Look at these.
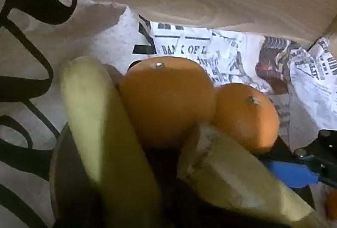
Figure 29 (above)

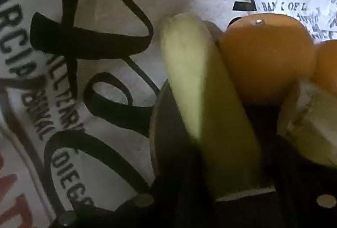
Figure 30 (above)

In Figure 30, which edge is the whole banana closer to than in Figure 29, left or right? right
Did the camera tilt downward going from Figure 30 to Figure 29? no
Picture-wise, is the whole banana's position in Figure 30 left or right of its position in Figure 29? right
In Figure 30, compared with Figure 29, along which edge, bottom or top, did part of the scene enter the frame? bottom
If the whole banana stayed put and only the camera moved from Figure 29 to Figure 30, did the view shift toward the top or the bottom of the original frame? the bottom
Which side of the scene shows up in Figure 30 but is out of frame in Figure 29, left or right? left
